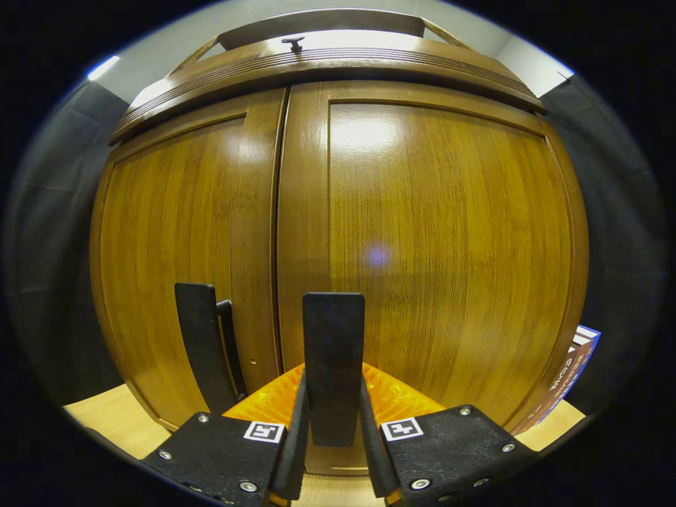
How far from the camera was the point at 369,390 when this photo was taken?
0.098 meters

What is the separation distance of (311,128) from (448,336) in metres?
0.201

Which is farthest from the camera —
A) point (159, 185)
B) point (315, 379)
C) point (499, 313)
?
point (159, 185)

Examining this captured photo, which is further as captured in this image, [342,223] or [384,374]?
[342,223]

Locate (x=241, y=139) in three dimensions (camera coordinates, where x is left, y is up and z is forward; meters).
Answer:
(0.077, 0.107, 0.150)

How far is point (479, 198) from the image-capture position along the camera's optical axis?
0.452 ft

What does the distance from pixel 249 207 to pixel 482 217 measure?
0.164 m

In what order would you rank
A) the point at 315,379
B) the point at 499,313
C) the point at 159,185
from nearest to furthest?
1. the point at 315,379
2. the point at 499,313
3. the point at 159,185

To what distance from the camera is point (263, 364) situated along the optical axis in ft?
0.449

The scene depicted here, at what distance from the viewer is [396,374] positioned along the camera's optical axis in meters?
0.142

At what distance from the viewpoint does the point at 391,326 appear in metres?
0.143

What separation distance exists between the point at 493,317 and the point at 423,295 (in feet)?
0.216

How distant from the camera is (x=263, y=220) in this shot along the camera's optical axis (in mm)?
141

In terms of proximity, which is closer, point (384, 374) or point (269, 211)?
point (384, 374)

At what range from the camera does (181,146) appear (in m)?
0.156

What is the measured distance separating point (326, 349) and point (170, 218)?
0.562 feet

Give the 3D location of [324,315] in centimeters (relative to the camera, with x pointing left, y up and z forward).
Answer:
(0.6, -3.5, 10.8)

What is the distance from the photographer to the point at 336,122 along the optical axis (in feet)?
0.484

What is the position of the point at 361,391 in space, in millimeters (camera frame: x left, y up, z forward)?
(-14, -82, 98)

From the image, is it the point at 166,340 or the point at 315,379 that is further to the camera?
the point at 166,340

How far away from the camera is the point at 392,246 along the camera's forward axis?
14.3 cm

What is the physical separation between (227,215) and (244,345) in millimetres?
108

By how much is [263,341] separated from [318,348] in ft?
0.179
